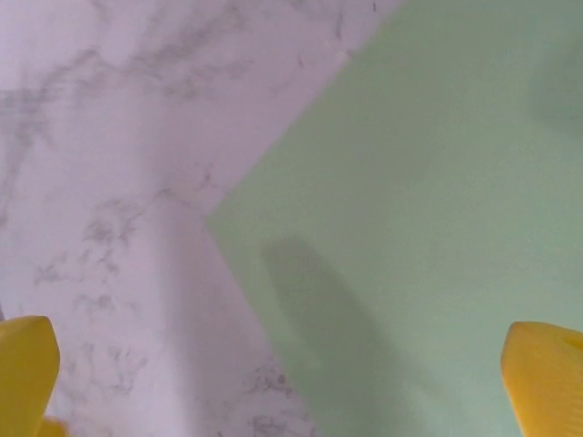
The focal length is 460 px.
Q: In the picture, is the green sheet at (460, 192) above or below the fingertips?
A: Above.
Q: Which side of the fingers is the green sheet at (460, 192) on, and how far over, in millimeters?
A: Right 60 mm.
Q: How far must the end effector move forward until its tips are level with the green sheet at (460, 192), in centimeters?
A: 6.8 cm.
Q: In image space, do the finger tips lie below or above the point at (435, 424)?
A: Above.
